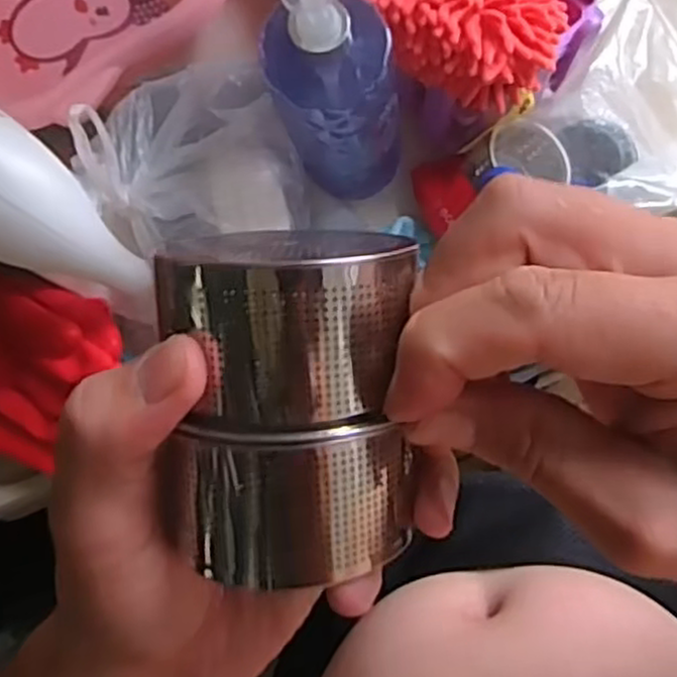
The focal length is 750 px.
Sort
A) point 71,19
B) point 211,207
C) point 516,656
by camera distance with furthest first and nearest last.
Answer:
1. point 71,19
2. point 211,207
3. point 516,656

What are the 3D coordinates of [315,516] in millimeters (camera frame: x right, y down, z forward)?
(-5, 45, 194)

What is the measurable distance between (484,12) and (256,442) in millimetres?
414

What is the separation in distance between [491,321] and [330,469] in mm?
64

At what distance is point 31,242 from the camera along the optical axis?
1.608 ft

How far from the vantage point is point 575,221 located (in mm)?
162

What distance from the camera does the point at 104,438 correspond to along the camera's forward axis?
0.172 metres

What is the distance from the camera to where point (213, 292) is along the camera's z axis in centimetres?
17.7

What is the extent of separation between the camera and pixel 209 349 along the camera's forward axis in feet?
0.572

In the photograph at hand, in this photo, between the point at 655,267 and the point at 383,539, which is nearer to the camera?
the point at 655,267

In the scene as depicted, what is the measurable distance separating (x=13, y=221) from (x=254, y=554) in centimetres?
36.0

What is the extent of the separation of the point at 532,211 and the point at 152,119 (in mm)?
477

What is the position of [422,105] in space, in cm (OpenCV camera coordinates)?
(6.8, -18.8, 59.7)

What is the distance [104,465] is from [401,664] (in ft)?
0.979

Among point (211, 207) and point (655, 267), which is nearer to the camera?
point (655, 267)

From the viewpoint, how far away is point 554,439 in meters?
0.171

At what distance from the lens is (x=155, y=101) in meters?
0.584

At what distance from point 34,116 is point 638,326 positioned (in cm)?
55.9

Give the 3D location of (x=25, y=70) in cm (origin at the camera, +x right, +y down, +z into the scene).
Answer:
(-27.6, -23.9, 69.4)

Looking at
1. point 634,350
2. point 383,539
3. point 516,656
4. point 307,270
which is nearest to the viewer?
point 634,350

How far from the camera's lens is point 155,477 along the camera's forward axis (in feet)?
0.629

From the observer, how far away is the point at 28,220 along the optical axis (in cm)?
48.4

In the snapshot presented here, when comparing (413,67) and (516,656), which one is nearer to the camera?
(516,656)
